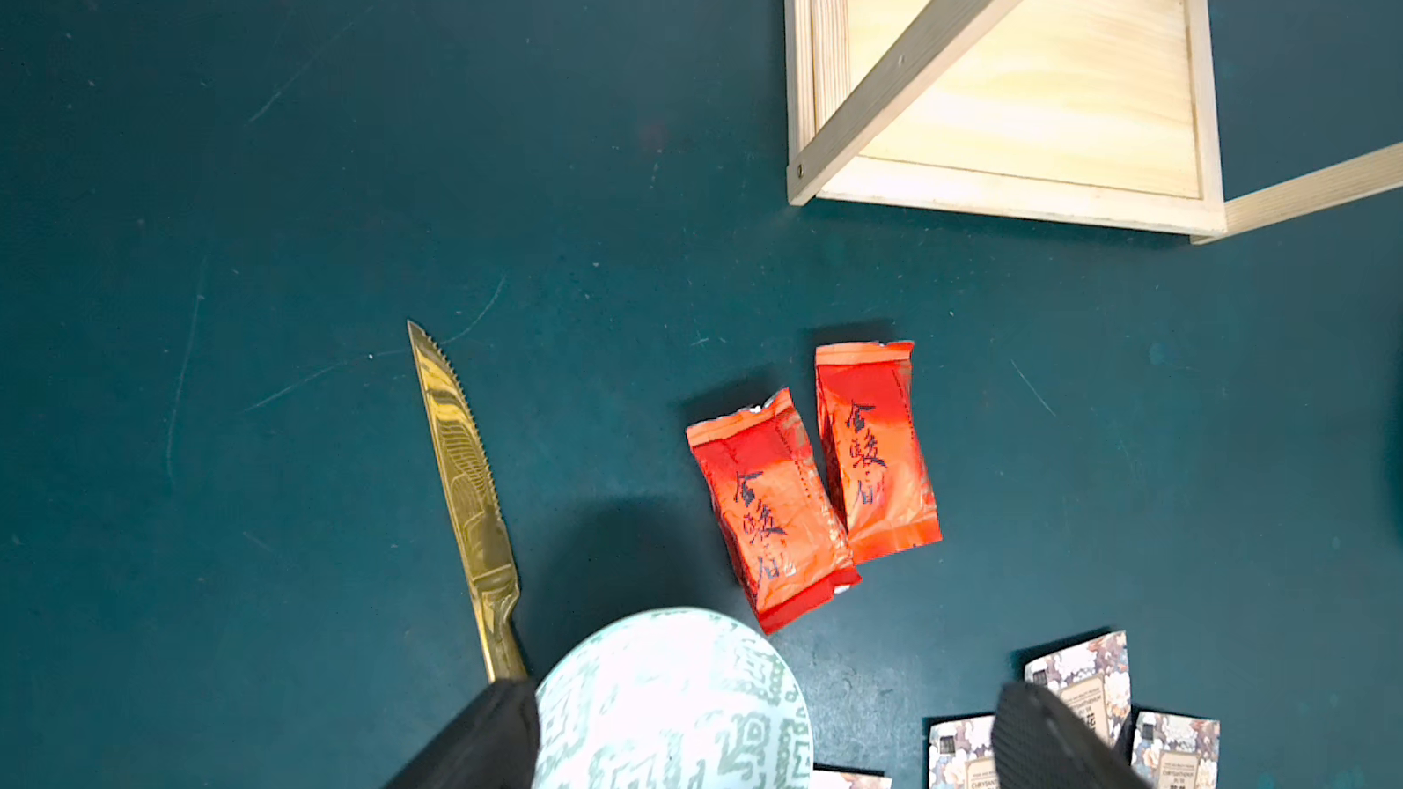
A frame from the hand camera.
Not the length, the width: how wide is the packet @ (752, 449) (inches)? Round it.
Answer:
2 inches
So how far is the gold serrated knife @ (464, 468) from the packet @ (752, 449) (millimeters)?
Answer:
125 millimeters
